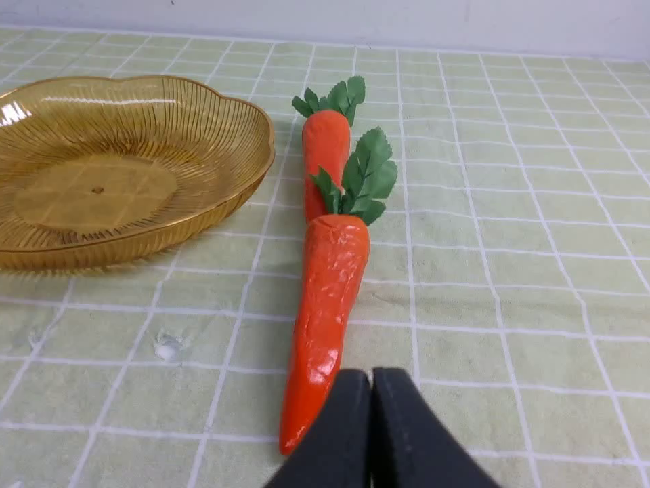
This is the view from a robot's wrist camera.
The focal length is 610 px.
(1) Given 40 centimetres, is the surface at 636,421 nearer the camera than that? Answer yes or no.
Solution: yes
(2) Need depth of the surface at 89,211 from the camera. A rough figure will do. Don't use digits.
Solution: forty-two centimetres
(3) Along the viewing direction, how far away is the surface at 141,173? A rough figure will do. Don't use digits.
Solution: forty-seven centimetres
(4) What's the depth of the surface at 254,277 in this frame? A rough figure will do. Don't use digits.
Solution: thirty-seven centimetres
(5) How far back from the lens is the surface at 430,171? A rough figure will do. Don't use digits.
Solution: forty-eight centimetres
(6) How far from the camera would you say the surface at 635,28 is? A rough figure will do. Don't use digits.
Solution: seventy centimetres
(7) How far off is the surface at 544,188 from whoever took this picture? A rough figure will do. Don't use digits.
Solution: forty-seven centimetres
